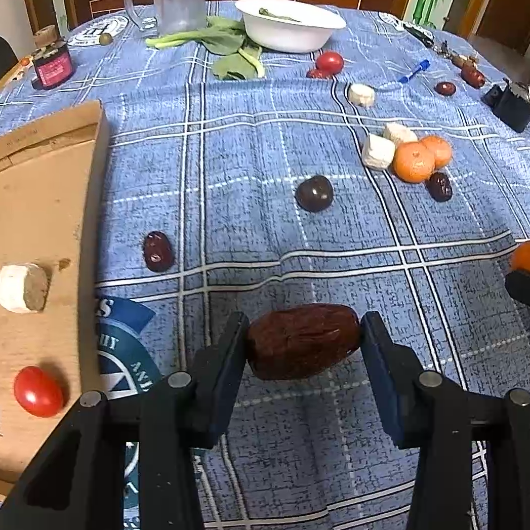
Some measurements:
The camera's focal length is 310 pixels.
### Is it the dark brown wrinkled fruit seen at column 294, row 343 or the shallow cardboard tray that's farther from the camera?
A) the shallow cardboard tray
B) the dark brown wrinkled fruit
A

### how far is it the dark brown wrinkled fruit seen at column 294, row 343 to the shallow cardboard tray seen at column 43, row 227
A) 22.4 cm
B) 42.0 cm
A

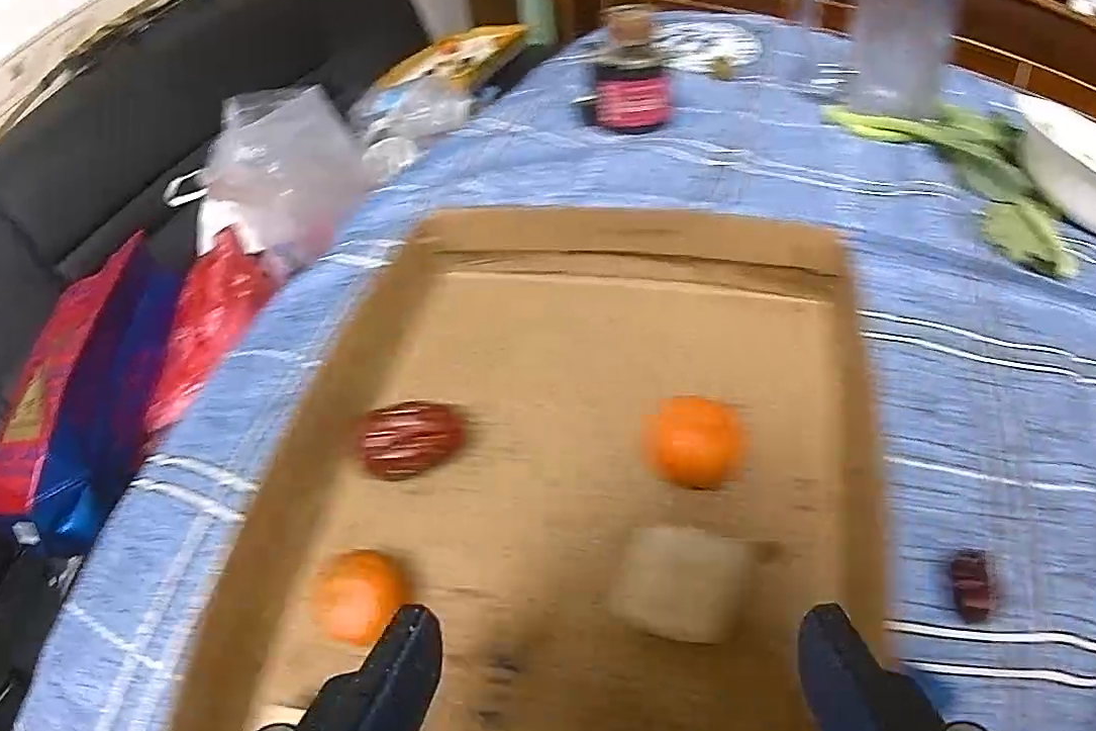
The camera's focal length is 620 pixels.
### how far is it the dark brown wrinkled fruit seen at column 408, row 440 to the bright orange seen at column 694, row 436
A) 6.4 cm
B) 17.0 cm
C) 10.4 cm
C

